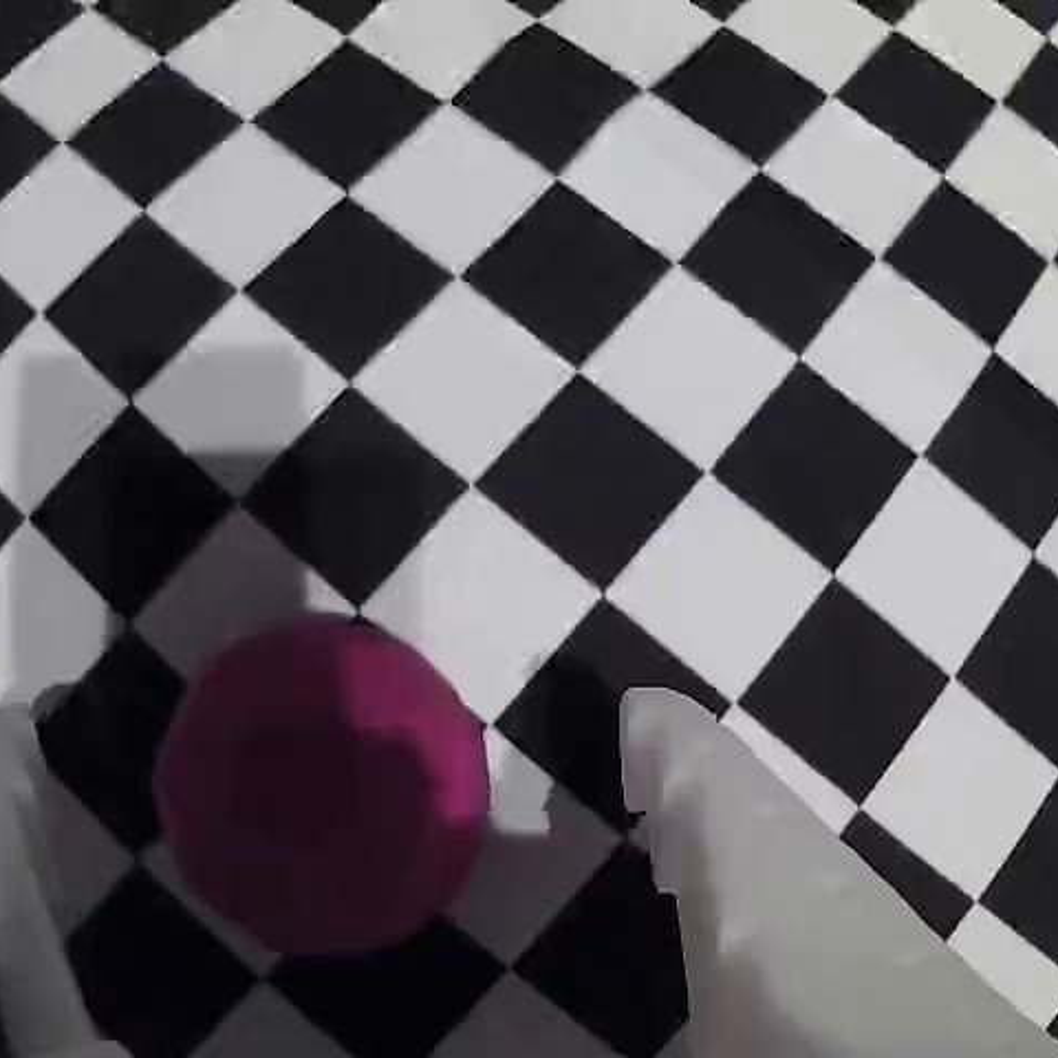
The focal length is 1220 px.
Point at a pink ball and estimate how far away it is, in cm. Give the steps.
Position in the image: (320, 783)
Endpoints: (187, 693), (464, 882)
Span in pixels = sqrt((464 - 187)^2 + (882 - 693)^2) = 335 px
Real span: about 3.2 cm
Distance = focal length * real span / span in pixels = 1220 * 3.2 / 335 = 11.7 cm
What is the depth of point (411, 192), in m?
0.158
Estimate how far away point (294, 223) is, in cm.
15.6
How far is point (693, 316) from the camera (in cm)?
15.3
